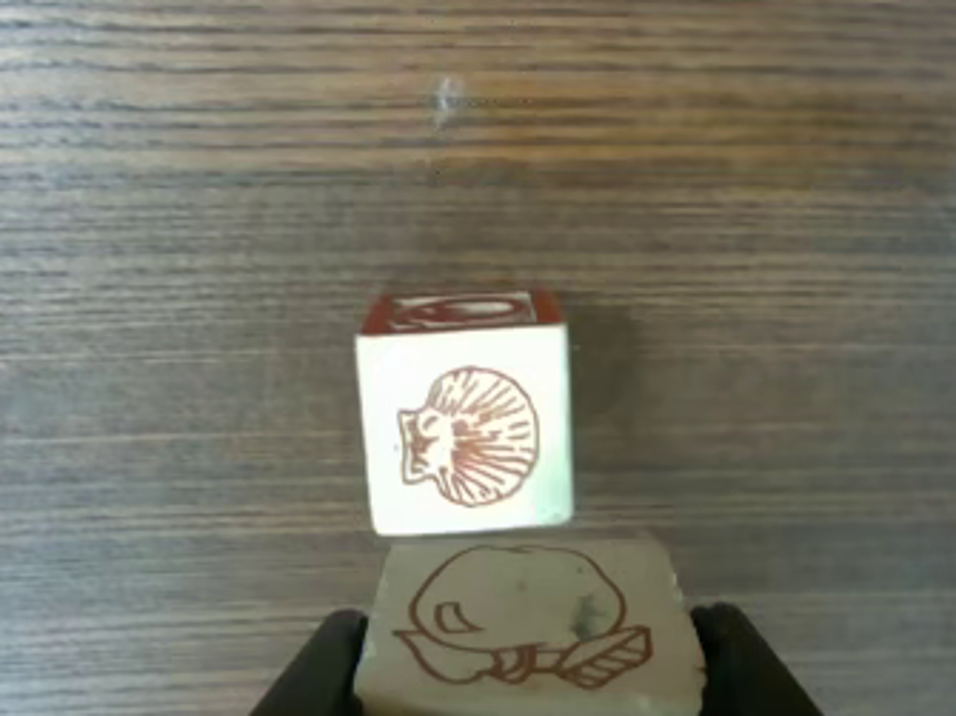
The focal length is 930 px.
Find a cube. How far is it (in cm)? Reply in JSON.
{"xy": [463, 352], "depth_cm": 13.0}
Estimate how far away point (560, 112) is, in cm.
15.3
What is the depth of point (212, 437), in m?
0.16
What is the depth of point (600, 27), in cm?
15.0
